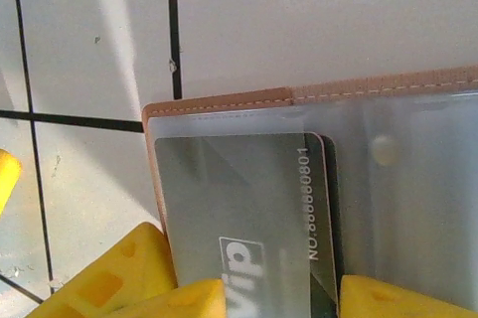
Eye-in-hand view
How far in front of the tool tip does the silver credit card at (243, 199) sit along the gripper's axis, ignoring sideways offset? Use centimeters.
Approximately 1.7 cm.
